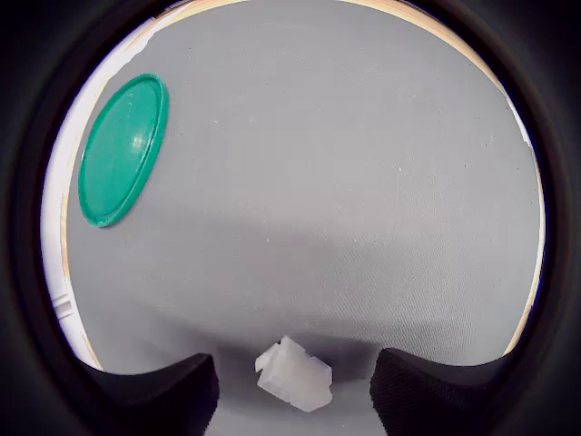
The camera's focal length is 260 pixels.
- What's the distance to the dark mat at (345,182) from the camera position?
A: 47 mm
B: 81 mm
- B
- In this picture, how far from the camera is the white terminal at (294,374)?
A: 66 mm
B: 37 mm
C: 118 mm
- A
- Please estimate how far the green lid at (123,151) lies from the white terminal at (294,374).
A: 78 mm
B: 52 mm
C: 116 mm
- C
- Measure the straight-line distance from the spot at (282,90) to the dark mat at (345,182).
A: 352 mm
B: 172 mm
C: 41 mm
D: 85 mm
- C
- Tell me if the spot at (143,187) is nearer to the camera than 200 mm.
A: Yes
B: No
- A
